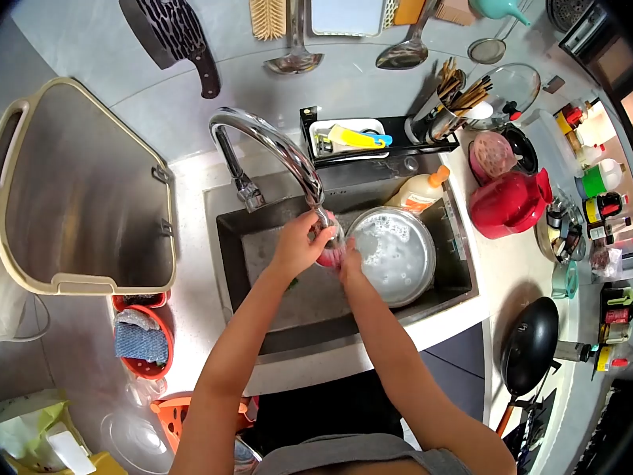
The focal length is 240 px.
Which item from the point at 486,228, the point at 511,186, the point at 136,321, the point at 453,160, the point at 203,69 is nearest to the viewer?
the point at 203,69

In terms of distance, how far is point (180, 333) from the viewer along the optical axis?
489 millimetres

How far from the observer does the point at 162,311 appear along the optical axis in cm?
49.6

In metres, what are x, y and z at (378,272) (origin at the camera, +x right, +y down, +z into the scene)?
(0.183, 0.103, 0.698)

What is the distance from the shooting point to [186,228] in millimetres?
543

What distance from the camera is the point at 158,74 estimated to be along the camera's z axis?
263mm

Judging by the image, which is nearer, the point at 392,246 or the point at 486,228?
the point at 486,228

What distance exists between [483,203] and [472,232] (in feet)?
0.305

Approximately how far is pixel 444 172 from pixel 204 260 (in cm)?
62.5

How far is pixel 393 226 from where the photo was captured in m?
0.723

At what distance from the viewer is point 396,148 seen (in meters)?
0.616

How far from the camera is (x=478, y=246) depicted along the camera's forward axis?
1.953ft

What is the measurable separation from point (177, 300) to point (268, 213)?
34.2cm

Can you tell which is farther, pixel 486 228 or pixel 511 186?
pixel 486 228

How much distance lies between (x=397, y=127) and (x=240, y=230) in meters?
0.541

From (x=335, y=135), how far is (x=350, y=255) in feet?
0.886

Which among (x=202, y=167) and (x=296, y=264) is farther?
(x=202, y=167)

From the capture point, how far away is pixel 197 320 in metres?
0.507

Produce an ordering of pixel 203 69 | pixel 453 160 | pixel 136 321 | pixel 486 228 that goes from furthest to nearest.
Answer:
pixel 453 160, pixel 486 228, pixel 136 321, pixel 203 69

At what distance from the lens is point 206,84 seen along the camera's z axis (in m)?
0.311

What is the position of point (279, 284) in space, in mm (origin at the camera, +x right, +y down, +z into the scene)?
(-55, 71, 361)

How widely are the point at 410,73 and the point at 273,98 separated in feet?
0.991

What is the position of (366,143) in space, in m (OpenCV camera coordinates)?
(0.114, -0.212, 0.512)
